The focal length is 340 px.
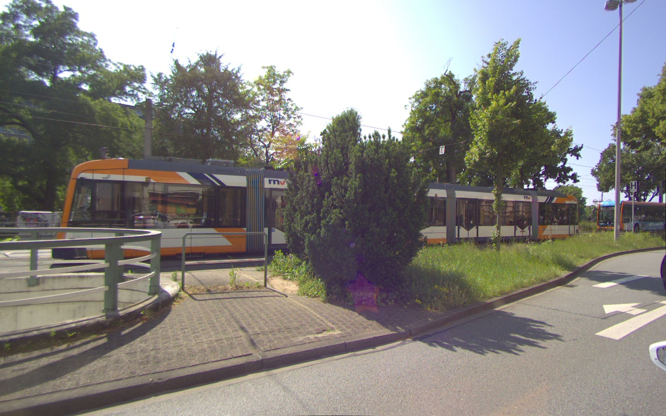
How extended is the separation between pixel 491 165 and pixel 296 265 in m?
7.38

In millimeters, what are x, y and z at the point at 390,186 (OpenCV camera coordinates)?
(960, -399, 5941)

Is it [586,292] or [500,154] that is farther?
[500,154]

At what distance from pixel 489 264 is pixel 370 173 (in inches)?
151

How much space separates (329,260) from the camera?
23.0 ft

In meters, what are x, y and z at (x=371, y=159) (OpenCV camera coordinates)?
(0.62, -0.83, 5.85)

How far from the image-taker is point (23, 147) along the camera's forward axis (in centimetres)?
3058

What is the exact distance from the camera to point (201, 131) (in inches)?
907

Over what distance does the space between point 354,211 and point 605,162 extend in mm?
70267

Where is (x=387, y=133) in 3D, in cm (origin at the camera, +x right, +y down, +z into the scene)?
(101, -142, 661)

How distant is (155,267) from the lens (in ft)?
18.4

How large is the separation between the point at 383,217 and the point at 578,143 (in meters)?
59.1

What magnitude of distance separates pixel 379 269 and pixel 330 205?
1406 mm

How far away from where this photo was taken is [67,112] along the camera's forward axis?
25.4 meters

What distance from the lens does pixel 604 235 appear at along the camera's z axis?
53.9 ft

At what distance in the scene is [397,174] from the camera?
6715 millimetres

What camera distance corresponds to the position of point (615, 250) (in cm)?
1517

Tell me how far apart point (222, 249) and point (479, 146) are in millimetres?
9824

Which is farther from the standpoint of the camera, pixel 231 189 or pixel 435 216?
pixel 435 216

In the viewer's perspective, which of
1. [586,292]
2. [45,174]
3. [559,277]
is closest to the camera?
[586,292]

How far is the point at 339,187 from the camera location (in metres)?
6.00

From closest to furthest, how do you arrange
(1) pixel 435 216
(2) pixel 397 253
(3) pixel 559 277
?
(2) pixel 397 253 → (3) pixel 559 277 → (1) pixel 435 216

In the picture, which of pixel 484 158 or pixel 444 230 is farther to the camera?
pixel 444 230
